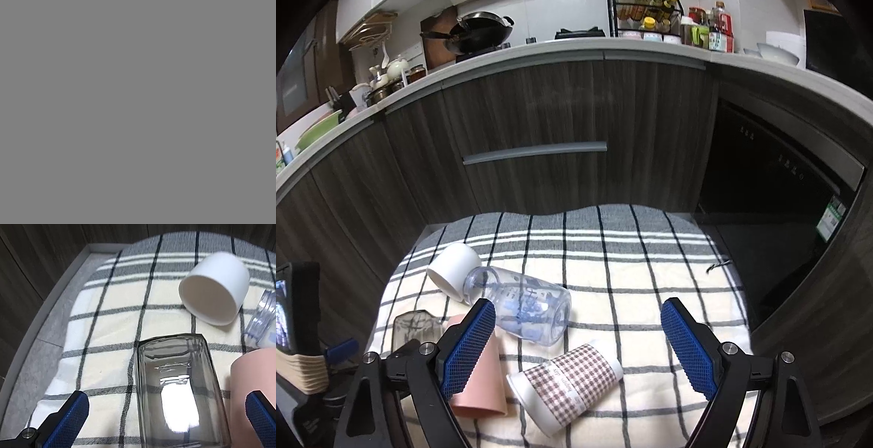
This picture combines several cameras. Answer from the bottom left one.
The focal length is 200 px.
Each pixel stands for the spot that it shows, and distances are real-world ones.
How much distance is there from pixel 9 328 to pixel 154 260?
69.6cm

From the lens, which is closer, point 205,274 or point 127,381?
point 205,274

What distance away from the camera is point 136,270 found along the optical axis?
275 mm

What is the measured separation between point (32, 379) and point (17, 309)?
0.308 meters

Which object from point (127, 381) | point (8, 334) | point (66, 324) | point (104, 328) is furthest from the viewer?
point (66, 324)

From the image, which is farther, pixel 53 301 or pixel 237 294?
pixel 53 301

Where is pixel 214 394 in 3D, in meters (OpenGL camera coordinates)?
(0.074, -0.058, -0.173)

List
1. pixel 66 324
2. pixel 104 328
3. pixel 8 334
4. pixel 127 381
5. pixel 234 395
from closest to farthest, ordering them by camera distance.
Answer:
pixel 234 395 < pixel 127 381 < pixel 104 328 < pixel 8 334 < pixel 66 324

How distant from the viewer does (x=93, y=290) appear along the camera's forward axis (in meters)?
0.269

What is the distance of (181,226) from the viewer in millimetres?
753

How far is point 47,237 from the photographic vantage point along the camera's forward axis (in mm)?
737

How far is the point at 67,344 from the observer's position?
9.10 inches

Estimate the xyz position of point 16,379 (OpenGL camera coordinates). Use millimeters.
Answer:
(-578, -199, -768)

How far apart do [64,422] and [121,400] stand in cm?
10.7

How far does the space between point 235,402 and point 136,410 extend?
93 millimetres

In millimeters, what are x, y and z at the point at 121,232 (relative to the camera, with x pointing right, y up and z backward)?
(-100, 528, -892)

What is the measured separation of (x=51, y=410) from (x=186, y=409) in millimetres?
147

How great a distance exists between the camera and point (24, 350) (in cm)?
79.7

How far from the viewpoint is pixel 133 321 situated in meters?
0.230

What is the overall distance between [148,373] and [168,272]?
150 millimetres

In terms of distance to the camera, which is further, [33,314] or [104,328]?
[33,314]

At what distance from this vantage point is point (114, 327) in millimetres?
230

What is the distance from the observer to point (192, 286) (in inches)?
7.31
